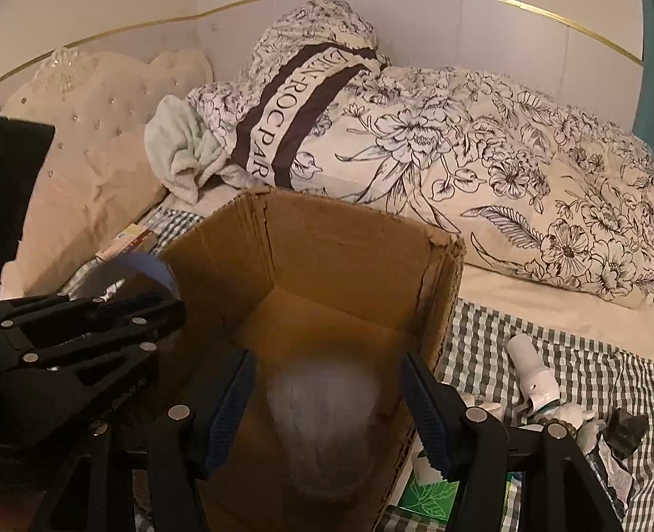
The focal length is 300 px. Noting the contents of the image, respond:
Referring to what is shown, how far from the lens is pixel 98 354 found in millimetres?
89

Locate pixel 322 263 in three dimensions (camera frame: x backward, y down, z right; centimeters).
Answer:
(-32.7, -0.3, -0.4)

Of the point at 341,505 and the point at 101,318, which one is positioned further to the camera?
the point at 341,505

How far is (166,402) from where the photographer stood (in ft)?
0.811

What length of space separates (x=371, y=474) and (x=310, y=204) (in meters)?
0.261

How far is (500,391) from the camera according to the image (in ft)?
0.881

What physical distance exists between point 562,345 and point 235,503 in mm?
431

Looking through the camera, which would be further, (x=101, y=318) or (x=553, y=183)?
(x=553, y=183)

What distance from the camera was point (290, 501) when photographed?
0.197 metres

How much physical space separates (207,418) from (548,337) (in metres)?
0.420

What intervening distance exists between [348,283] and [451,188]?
0.208 meters

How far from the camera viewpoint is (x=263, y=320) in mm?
355

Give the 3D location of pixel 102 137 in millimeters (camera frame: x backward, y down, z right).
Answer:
(-899, -554, -942)

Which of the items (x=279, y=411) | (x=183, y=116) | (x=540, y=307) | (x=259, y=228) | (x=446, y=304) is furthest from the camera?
(x=183, y=116)

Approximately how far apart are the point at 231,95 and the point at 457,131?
0.433 m

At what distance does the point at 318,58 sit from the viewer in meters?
0.446

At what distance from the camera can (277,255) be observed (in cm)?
35.9

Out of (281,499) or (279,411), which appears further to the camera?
(279,411)

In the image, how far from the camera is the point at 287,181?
1.518 feet

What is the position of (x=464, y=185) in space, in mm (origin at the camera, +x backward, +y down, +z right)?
(-377, -115, 194)

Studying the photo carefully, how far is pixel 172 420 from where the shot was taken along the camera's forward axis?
0.216 feet

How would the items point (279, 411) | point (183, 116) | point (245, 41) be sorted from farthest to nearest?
point (245, 41)
point (183, 116)
point (279, 411)

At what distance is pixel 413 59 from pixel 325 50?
2.068 feet
